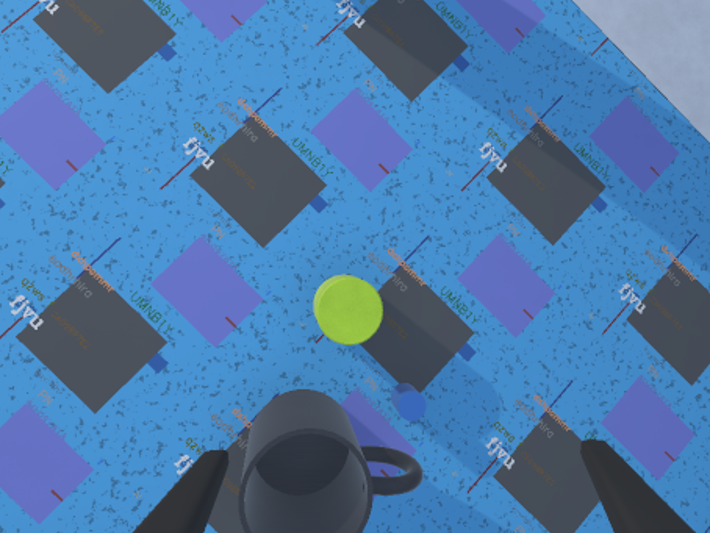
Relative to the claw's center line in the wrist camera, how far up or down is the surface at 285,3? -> Up by 5.1 inches
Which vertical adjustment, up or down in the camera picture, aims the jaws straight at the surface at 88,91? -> Up
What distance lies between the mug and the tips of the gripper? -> 13.2 inches
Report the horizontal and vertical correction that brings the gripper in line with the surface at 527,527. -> Right by 3.7 inches, then down by 9.5 inches
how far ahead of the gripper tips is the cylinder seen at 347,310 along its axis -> 10.4 inches
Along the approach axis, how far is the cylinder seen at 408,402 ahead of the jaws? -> 10.6 inches
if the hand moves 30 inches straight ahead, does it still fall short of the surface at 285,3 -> No
